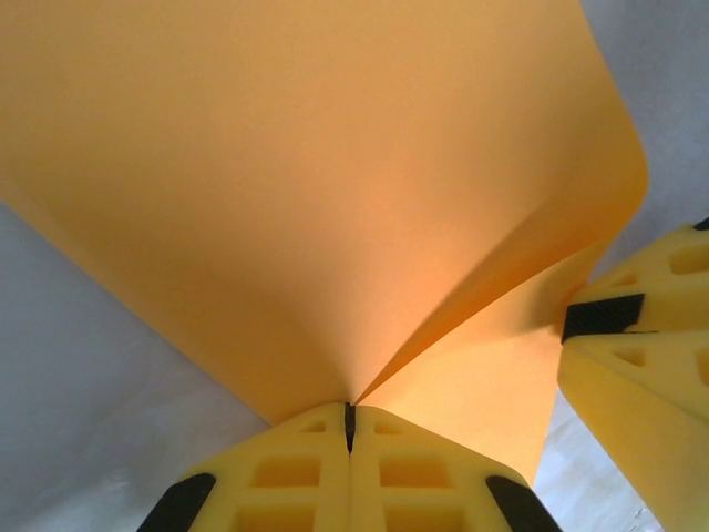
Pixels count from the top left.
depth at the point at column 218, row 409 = 8.0 cm
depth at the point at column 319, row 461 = 7.1 cm
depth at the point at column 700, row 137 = 12.1 cm
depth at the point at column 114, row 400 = 7.1 cm
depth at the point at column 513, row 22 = 8.1 cm
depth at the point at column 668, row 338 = 8.1 cm
